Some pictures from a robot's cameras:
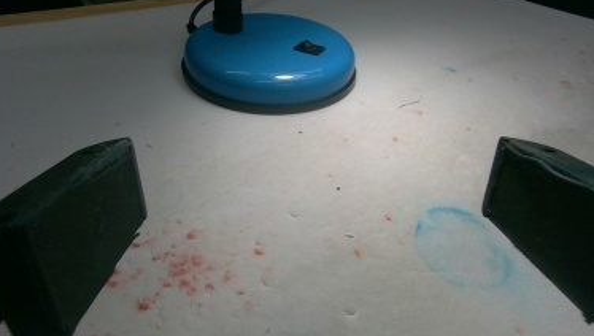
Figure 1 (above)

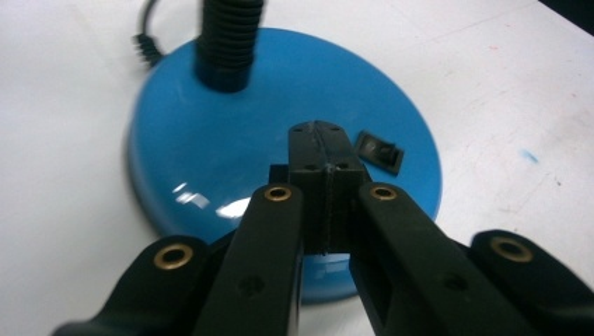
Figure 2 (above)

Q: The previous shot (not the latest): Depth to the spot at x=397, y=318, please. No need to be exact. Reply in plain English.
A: It's about 14 cm away.
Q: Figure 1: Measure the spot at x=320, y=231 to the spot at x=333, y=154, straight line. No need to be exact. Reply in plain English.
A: About 6 cm, straight-line.
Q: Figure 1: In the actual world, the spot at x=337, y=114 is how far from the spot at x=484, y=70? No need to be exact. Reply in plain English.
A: It comes to 17 cm.
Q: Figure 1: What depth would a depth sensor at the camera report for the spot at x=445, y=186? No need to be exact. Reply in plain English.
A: I'd say 20 cm.
